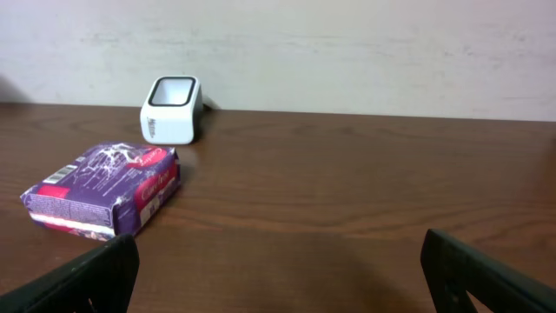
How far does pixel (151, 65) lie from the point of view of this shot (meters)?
about 0.585 metres

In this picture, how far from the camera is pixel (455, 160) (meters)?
about 0.447 metres

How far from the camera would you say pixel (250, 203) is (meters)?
about 0.358 metres

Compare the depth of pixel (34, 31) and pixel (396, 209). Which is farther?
pixel (34, 31)

